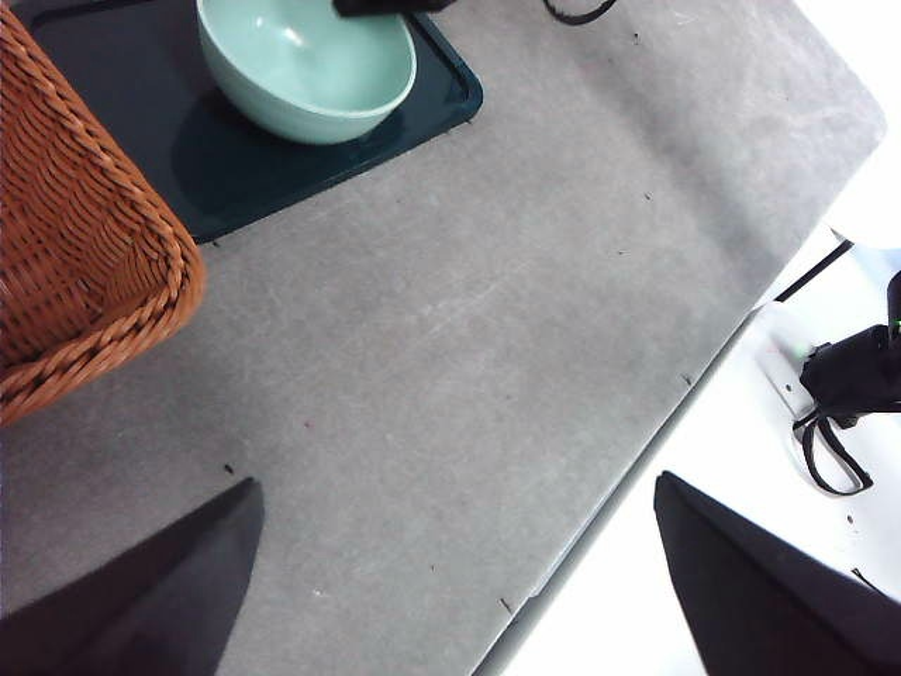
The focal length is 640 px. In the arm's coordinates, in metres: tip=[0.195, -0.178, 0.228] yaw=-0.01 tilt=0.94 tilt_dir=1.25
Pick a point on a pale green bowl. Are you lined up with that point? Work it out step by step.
Pale green bowl: pixel (317, 76)
Where the gripper would land if it went straight down: (288, 617)
Offset right in the picture ≈ -0.027 m (measured parallel to the ground, though from here the point appears right of the landing spot)
Offset up in the picture ≈ 0.310 m
Picture right, in the arm's axes = (cos(yaw), sin(yaw)) = (cos(-0.01), sin(-0.01)) = (1.000, -0.010)
Picture up, in the arm's axes = (-sin(yaw), cos(yaw)) = (0.010, 1.000)
Move = offset right × picture right + offset up × picture up = -0.027 × (1.000, -0.010) + 0.310 × (0.010, 1.000) = (-0.024, 0.310) m
Target = tip + move = (0.195, -0.178) + (-0.024, 0.310) = (0.171, 0.132) m
Length of the move = √((-0.024)² + 0.310²) = 0.311 m
Lined up (within 0.02 m)? 0.311 ≥ 0.02, so no
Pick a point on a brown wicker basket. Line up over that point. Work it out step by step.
Brown wicker basket: pixel (102, 271)
Where the gripper would land if it went straight down: (288, 617)
Offset right in the picture ≈ -0.106 m
Offset up in the picture ≈ 0.137 m
Picture right, in the arm's axes = (cos(yaw), sin(yaw)) = (cos(-0.01), sin(-0.01)) = (1.000, -0.010)
Picture up, in the arm's axes = (-sin(yaw), cos(yaw)) = (0.010, 1.000)
Move = offset right × picture right + offset up × picture up = -0.106 × (1.000, -0.010) + 0.137 × (0.010, 1.000) = (-0.105, 0.138) m
Target = tip + move = (0.195, -0.178) + (-0.105, 0.138) = (0.090, -0.040) m
Length of the move = √((-0.105)² + 0.138²) = 0.173 m
Lined up before the move (within 0.02 m)? 0.173 ≥ 0.02, so no
